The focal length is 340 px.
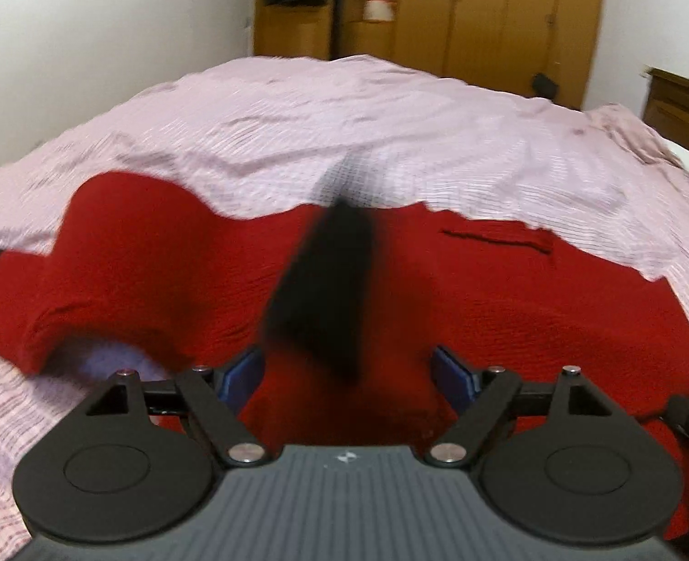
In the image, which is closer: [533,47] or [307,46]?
[533,47]

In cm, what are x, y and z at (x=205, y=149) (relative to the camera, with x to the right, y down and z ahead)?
(-16.8, -15.7, 37.1)

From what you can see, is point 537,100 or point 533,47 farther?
point 533,47

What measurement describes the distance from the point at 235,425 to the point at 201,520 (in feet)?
0.099

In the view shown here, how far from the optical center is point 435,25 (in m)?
2.017

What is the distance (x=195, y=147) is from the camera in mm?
384

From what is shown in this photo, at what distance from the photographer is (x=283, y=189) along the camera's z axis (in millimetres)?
356

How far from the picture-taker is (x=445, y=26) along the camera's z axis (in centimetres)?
200.3

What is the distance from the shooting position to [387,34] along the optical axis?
2.238 metres

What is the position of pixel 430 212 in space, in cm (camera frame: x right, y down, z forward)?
(8.8, -6.9, 34.0)

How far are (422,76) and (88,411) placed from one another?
138.5cm

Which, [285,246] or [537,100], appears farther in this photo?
[537,100]

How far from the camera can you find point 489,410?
3.02 inches

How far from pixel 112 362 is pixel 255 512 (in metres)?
0.187

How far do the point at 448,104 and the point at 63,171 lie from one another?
85.3 cm

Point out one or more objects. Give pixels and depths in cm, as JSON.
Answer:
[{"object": "pink checked bedsheet", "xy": [349, 121], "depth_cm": 55.9}, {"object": "red knit sweater", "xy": [486, 304], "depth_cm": 23.5}]

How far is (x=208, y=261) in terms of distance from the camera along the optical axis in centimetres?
24.0

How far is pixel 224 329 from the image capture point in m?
0.214
